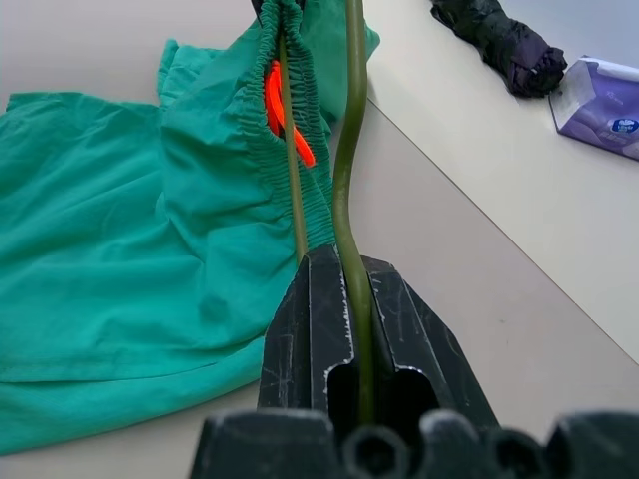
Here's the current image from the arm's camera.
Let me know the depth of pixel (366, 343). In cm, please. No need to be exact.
approx. 7 cm

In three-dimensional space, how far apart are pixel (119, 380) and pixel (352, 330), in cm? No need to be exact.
approx. 18 cm

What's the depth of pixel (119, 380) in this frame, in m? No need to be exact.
approx. 0.20 m

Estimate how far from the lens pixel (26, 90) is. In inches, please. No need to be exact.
approx. 13 in

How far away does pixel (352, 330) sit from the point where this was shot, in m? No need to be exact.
approx. 0.06 m

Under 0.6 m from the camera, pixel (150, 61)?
yes

